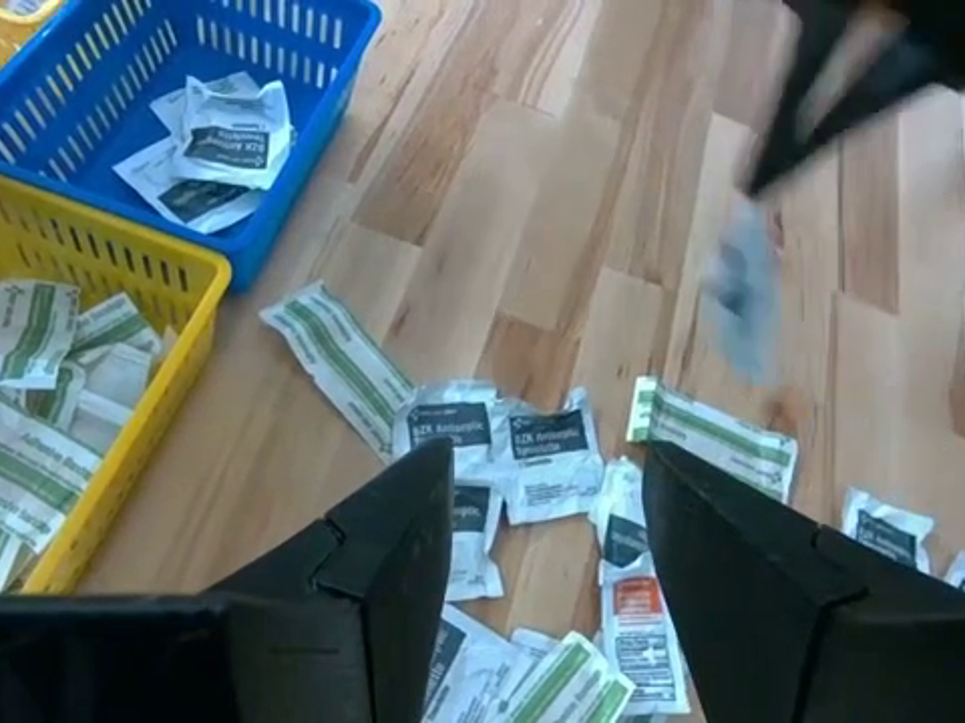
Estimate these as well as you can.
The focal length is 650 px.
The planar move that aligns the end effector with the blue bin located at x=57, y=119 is 0.194 m to the left and 0.061 m up.
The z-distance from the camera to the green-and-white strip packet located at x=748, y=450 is 0.312 m.
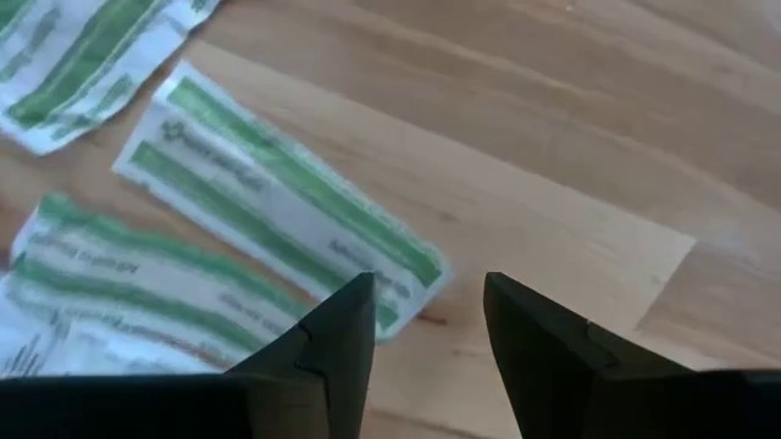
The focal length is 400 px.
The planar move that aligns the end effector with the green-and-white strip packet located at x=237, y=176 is 0.054 m to the left and 0.029 m up.
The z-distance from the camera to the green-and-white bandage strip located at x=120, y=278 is 0.115 m.
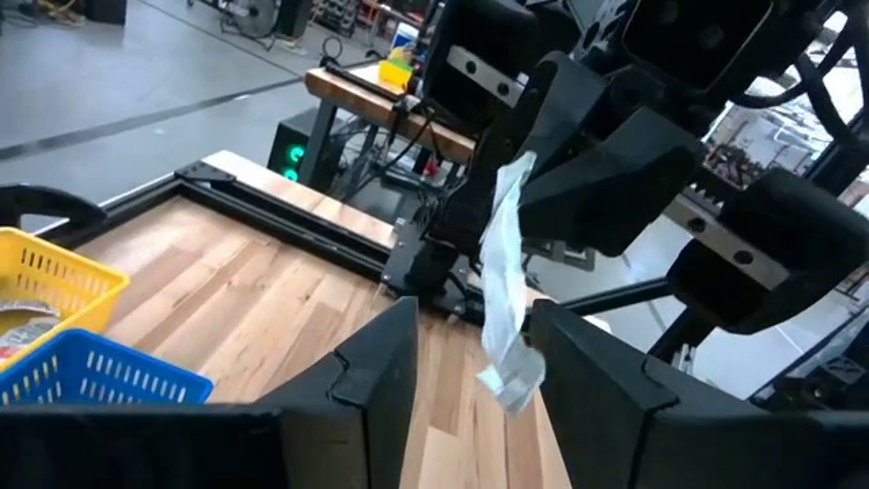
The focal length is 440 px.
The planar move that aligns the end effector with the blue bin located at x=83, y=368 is 0.275 m to the left and 0.140 m down.
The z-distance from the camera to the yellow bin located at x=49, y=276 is 0.376 m.
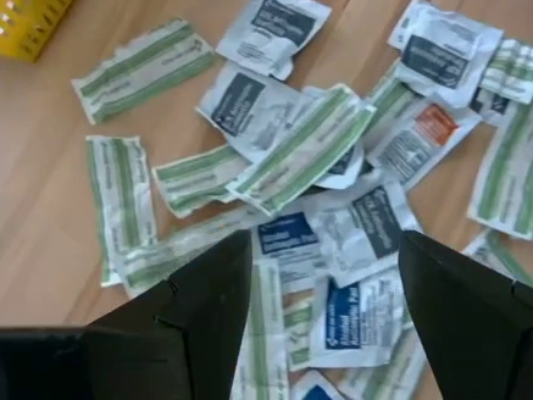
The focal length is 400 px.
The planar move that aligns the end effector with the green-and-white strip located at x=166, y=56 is 0.085 m to the left and 0.046 m up.
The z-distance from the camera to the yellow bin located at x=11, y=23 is 0.210 m.
